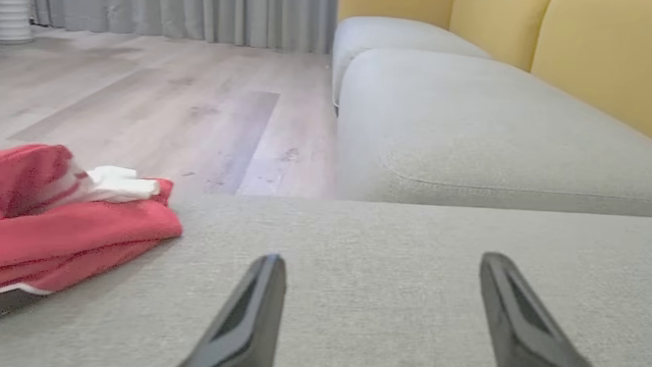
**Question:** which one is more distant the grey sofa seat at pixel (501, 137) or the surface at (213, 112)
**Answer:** Comparing the grey sofa seat at pixel (501, 137) with the surface at (213, 112), the object at greater depth is the surface at (213, 112).

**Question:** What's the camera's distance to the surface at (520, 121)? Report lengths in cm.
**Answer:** The camera is separated from the surface at (520, 121) by 79.3 cm.

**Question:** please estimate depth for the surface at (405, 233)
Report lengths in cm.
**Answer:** From the viewpoint of this photo, the surface at (405, 233) is 38.2 cm away.

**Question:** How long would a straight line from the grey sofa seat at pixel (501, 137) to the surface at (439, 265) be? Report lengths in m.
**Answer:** The real-world distance between the grey sofa seat at pixel (501, 137) and the surface at (439, 265) is approximately 0.447 m.

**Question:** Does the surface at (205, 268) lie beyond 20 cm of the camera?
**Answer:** yep

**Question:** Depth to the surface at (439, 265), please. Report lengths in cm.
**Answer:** The distance between the lens and the surface at (439, 265) is 33.2 cm.

